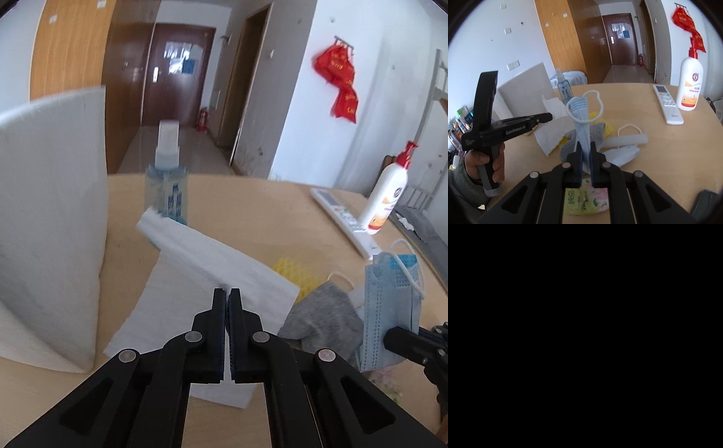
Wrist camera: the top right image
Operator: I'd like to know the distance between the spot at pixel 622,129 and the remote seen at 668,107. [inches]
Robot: My estimate is 5.3 in.
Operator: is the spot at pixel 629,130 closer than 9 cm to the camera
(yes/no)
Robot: no
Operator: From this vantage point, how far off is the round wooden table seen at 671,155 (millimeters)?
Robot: Approximately 132 mm.
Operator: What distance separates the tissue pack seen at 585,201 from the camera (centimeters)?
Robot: That's 9.7 cm.
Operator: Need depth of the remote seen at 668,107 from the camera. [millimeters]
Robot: Roughly 199 mm from the viewpoint.
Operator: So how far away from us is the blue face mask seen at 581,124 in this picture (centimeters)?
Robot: Roughly 10.7 cm.
